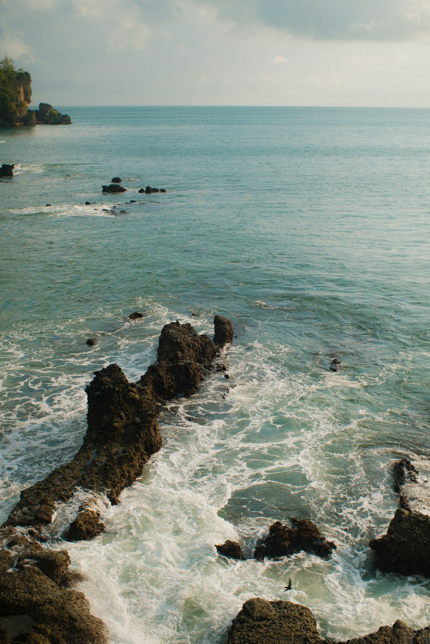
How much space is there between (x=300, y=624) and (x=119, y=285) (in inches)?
974

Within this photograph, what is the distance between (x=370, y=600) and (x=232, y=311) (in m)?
18.6

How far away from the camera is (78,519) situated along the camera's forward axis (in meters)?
13.0

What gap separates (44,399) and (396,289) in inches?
881

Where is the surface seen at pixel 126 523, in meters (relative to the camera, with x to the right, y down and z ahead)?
(-2.43, 5.56, 13.65)

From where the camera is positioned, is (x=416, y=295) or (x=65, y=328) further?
(x=416, y=295)

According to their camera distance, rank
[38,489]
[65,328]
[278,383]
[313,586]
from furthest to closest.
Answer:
[65,328] → [278,383] → [38,489] → [313,586]

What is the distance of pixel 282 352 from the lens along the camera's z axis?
23844 mm

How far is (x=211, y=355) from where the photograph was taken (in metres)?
22.7

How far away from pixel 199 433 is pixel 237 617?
782cm

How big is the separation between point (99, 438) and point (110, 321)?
11.4 metres

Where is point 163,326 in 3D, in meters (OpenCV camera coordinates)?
(-2.68, 0.26, 25.67)

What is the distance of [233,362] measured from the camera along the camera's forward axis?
22.9 meters

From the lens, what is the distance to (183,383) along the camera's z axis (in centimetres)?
2036

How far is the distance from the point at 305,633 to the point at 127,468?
7.07 metres

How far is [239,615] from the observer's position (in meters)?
10.5

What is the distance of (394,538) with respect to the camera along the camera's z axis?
1230 centimetres

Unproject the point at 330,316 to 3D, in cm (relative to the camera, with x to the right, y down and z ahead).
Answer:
(648, -33, 2792)

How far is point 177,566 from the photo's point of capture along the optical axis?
12375 millimetres

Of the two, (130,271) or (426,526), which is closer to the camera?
(426,526)

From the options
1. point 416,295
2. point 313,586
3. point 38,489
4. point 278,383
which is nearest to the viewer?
point 313,586

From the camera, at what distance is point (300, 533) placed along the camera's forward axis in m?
13.0

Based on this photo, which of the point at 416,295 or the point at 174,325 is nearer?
the point at 174,325
